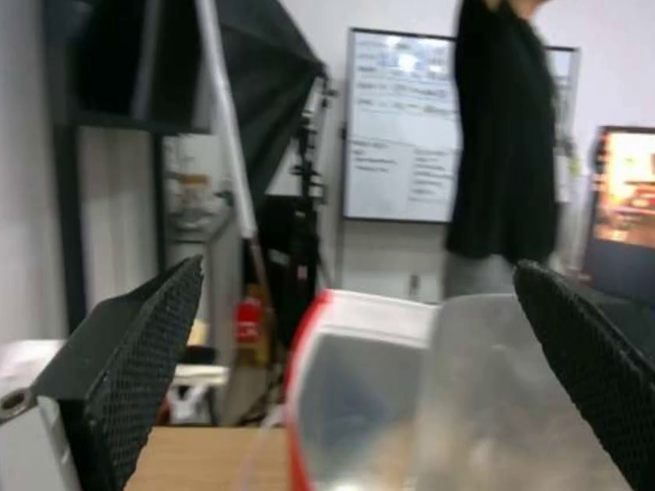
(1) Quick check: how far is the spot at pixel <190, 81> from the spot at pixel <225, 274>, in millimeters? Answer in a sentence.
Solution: The Euclidean distance from the spot at pixel <190, 81> to the spot at pixel <225, 274> measures 1199 mm.
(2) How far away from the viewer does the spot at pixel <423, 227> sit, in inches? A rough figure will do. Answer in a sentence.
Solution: In this image, the depth of the spot at pixel <423, 227> is roughly 113 in.
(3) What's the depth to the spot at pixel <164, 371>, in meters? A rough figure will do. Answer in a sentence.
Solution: The estimated depth of the spot at pixel <164, 371> from the camera is 0.10 m.
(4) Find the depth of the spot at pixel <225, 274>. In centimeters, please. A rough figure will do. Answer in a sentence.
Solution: The estimated depth of the spot at pixel <225, 274> from the camera is 216 cm.
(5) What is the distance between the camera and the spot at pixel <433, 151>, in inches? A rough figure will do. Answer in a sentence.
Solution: Along the camera's viewing axis, the spot at pixel <433, 151> is 99 in out.
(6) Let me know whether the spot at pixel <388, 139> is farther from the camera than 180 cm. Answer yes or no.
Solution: yes
